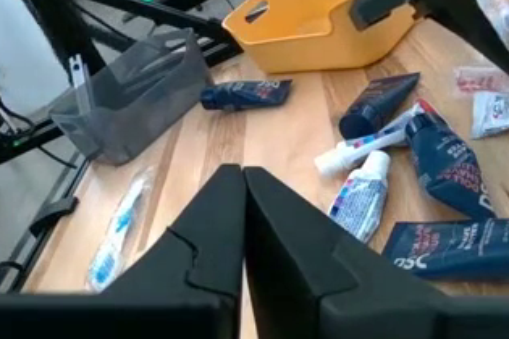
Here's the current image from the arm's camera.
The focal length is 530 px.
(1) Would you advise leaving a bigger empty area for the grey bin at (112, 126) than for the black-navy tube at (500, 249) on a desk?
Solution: yes
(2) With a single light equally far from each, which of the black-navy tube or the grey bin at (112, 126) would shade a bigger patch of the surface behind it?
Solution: the grey bin
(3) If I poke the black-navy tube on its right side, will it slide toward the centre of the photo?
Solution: yes
